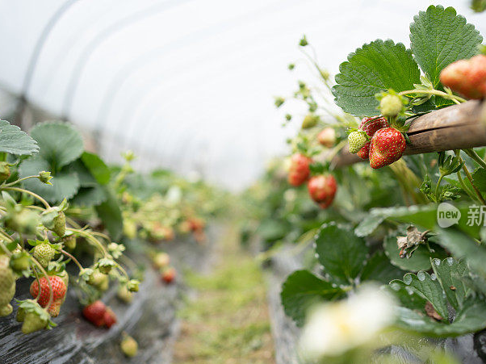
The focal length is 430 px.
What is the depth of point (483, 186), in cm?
32.5
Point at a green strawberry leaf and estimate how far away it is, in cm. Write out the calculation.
Position in the image: (414, 218)
Edges: (361, 221), (480, 226)
Apparent size = sqrt((480 - 361)^2 + (226 - 221)^2) = 119 px
Physical size: about 6.7 cm
Depth = focal length * physical size / apparent size = 430 * 6.7 / 119 = 24.2 cm
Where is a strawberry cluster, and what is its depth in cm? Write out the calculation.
Position in the image: (377, 142)
Edges: (350, 132), (402, 151)
Apparent size = sqrt((402 - 350)^2 + (151 - 132)^2) = 55 px
Physical size: about 4.1 cm
Depth = focal length * physical size / apparent size = 430 * 4.1 / 55 = 32.1 cm
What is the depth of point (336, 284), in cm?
42.3
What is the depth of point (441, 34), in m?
0.328
